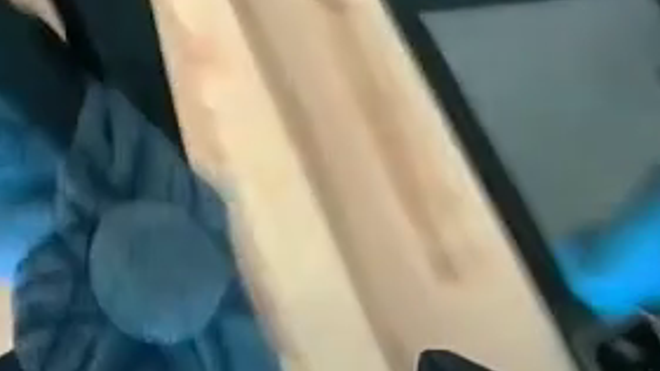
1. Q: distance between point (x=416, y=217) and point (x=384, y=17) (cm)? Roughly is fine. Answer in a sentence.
That's roughly 14 centimetres.
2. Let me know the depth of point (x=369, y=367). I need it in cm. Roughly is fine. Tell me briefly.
About 35 centimetres from the camera.
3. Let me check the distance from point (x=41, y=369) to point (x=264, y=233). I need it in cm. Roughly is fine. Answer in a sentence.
My estimate is 28 centimetres.
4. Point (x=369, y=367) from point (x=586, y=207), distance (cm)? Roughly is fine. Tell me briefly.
About 147 centimetres.
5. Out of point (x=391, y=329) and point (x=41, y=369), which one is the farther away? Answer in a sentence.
Point (x=391, y=329) is more distant.
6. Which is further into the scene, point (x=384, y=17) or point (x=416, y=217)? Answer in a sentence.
Point (x=384, y=17) is the more distant one.
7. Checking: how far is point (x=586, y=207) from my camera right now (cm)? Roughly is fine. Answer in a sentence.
The depth is 173 centimetres.
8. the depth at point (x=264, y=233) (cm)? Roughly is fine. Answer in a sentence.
I'd say 37 centimetres.
